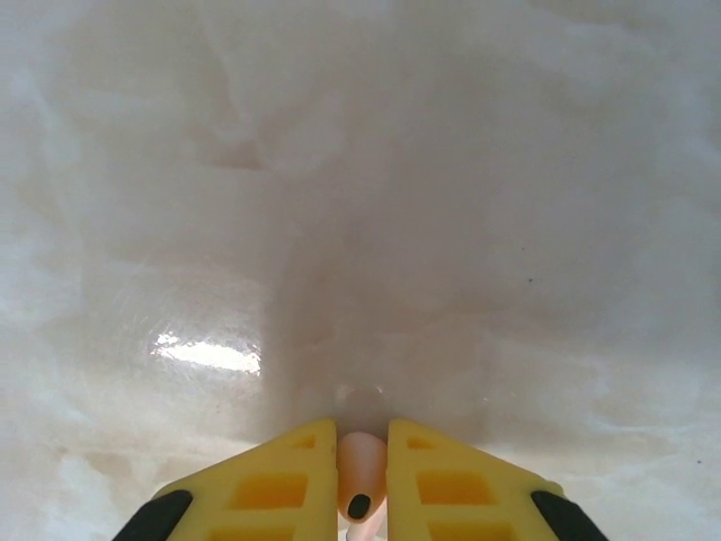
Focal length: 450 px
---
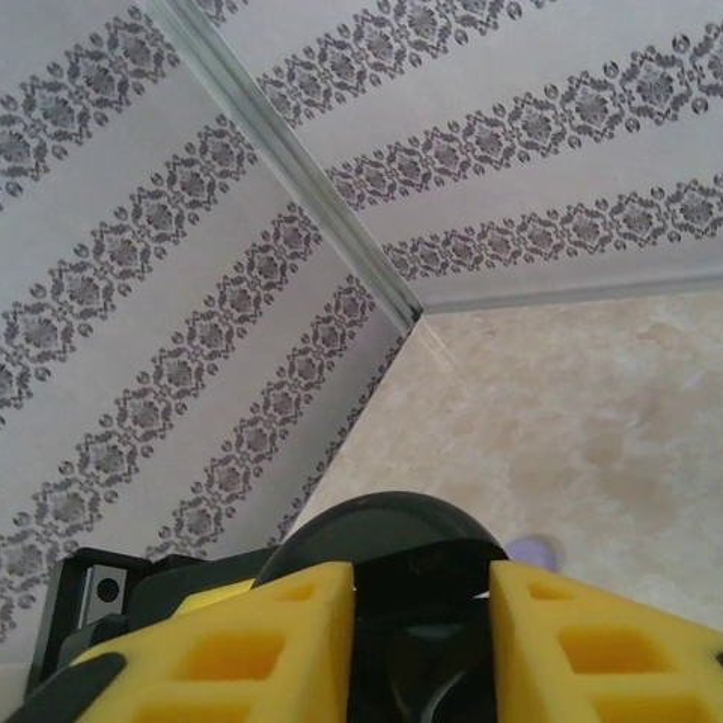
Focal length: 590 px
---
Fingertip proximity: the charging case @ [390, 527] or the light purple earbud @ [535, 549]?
the charging case

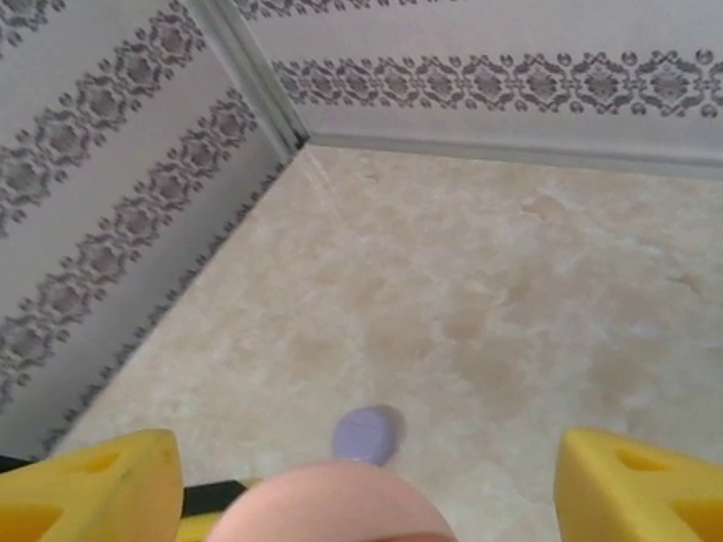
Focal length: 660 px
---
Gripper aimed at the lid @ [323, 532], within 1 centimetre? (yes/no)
no

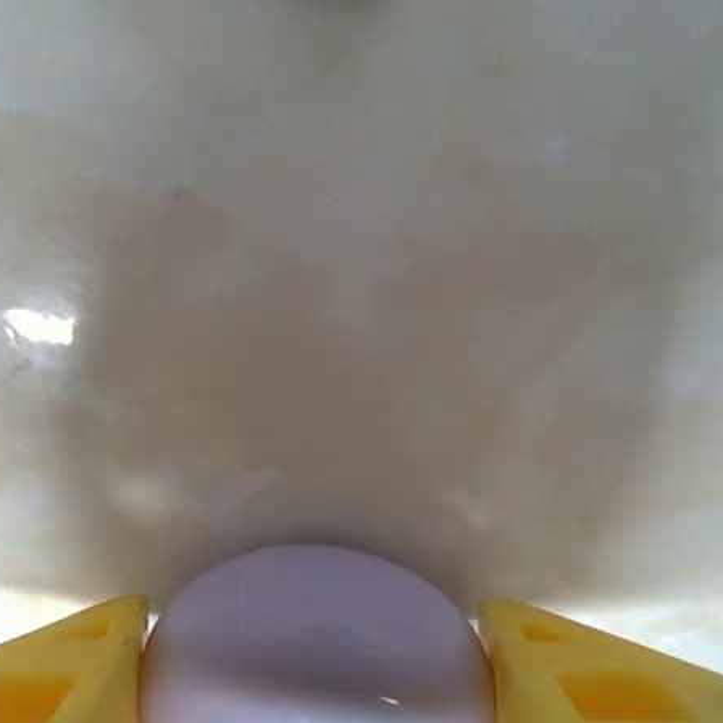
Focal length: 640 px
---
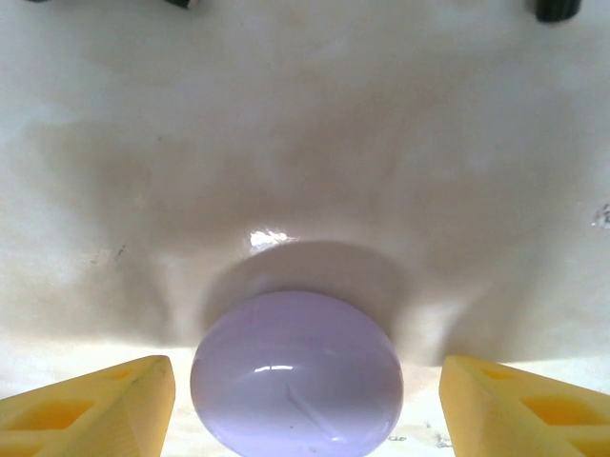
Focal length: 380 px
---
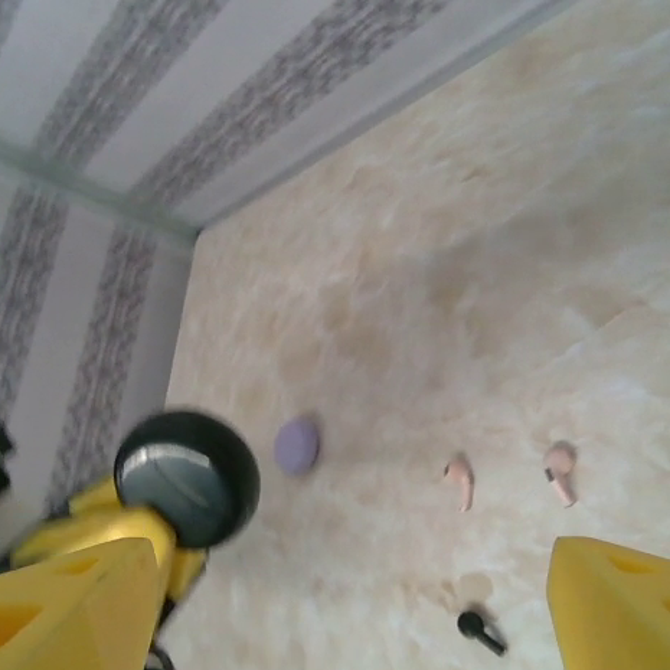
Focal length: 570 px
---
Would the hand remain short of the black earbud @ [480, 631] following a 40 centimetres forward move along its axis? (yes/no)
no

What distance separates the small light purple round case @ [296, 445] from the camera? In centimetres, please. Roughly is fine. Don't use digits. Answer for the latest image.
fifty centimetres

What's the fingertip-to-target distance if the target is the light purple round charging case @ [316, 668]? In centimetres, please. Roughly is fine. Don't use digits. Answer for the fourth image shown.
two centimetres

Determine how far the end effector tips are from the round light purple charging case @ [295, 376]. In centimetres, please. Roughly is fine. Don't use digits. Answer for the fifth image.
two centimetres

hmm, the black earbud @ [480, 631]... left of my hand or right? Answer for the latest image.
right

